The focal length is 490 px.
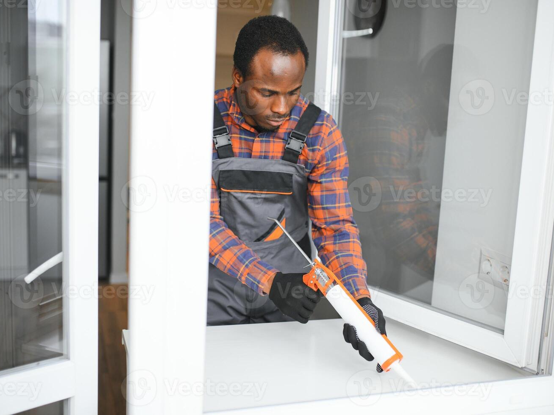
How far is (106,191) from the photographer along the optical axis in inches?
162

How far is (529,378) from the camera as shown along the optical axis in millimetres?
1097

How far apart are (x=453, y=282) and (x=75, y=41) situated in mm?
1104

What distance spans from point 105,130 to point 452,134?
10.8ft

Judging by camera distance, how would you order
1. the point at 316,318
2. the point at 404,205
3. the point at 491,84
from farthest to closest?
the point at 316,318 → the point at 404,205 → the point at 491,84

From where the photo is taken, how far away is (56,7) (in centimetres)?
93

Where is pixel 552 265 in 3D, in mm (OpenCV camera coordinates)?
(625, 131, 1104)

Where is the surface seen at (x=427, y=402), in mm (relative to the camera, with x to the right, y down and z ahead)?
(302, 392, 978)

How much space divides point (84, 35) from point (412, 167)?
3.36 feet

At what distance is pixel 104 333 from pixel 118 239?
1.09m

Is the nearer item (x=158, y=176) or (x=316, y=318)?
(x=158, y=176)

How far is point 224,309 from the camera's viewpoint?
4.77ft

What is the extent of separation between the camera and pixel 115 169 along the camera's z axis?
158 inches

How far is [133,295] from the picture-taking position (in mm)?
736

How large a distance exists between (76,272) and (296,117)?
76cm

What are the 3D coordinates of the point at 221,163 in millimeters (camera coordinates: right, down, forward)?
(-151, -120, 1322)

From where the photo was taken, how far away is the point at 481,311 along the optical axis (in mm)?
1249

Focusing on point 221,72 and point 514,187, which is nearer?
point 514,187

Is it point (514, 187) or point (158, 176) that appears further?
point (514, 187)

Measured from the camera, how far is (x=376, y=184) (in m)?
1.68

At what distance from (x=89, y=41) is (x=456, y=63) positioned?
96 centimetres

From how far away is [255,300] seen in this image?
1479 mm

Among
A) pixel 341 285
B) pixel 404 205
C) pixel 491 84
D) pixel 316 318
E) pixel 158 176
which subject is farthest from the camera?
pixel 316 318
